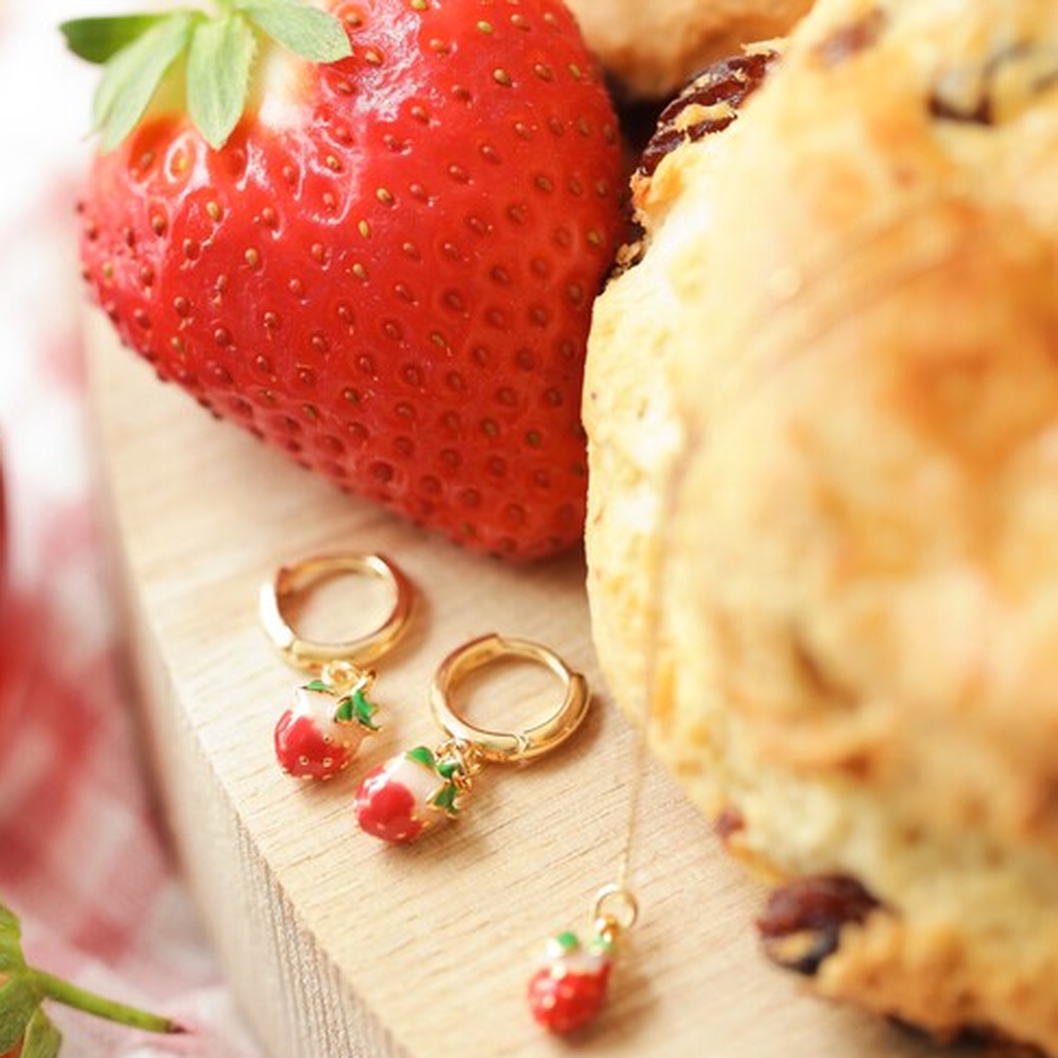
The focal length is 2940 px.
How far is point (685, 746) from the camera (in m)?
0.20
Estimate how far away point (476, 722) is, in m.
0.22
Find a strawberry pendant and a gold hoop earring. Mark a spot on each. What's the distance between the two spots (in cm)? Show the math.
Strawberry pendant: pixel (581, 965), depth ≈ 19.8 cm
Gold hoop earring: pixel (465, 744), depth ≈ 21.4 cm
Difference in the image plane ≈ 1.6 cm
Depth difference = 21.4 − 19.8 = 1.6 cm
Straight-line distance = √(difference in the image plane² + depth difference²) = √(1.6² + 1.6²) = 2.3 cm
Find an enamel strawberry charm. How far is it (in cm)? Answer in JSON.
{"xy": [326, 724], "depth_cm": 21.5}
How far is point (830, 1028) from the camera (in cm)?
19.6
